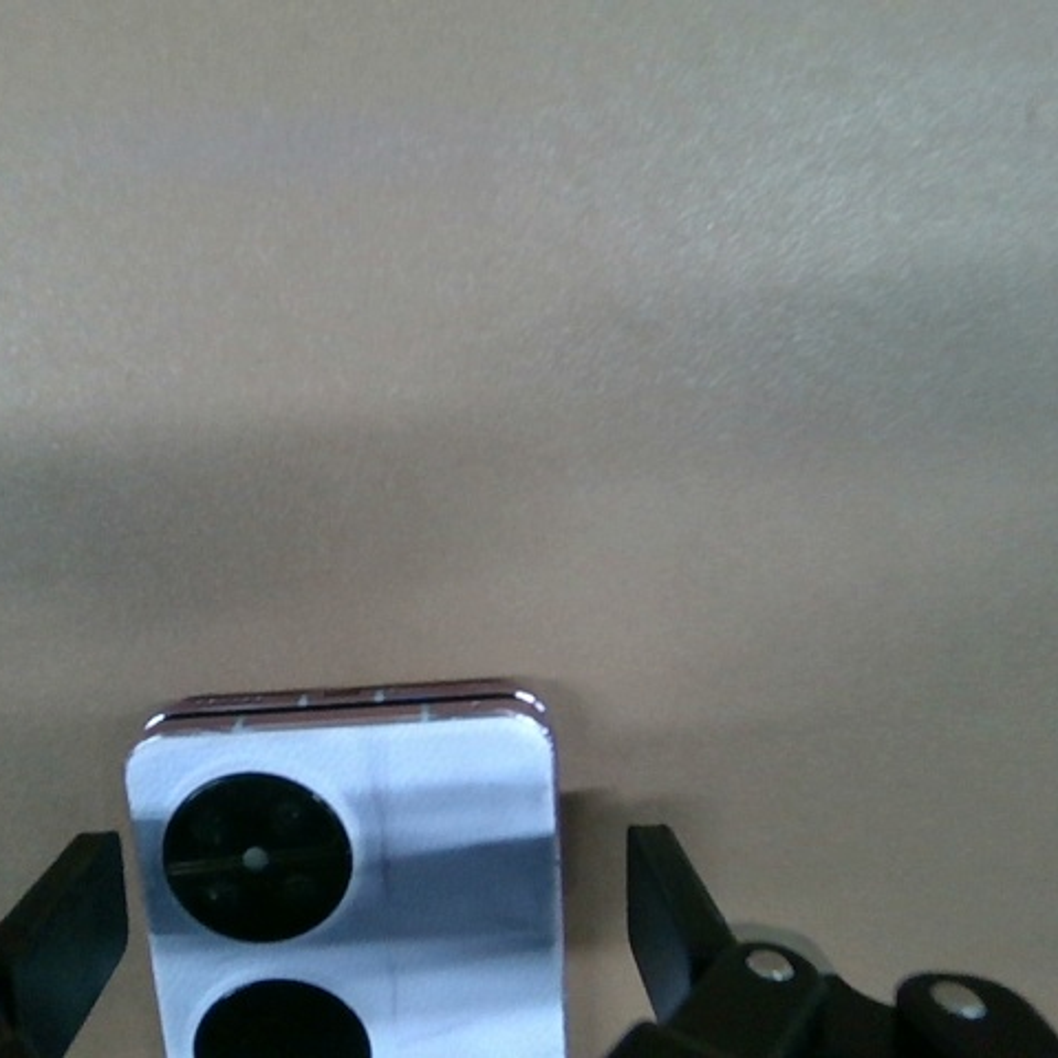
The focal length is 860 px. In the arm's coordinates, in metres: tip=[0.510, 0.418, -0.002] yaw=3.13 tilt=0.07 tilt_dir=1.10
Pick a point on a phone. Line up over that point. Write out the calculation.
Phone: pixel (351, 882)
Where the gripper would land: (376, 842)
Gap right in the picture ~ -0.002 m
Gap up in the picture ~ 0.005 m, after correcting for the viewing angle (in raw pixels, the point is below the landing spot)
Picture right, in the arm's axes = (cos(yaw), sin(yaw)) = (cos(3.13), sin(3.13)) = (-1.000, 0.012)
Picture up, in the arm's axes = (-sin(yaw), cos(yaw)) = (-0.012, -1.000)
Move = gap right * picture right + gap up * picture up = -0.002 * (-1.000, 0.012) + 0.005 * (-0.012, -1.000) = (0.002, -0.005) m
New position = tip + move = (0.510, 0.418) + (0.002, -0.005) = (0.512, 0.413) m
Distance to move = sqrt(0.002**2 + (-0.005)**2) = 0.005 m
Lined up to begin with (within 0.02 m)? 0.005 < 0.02, so yes
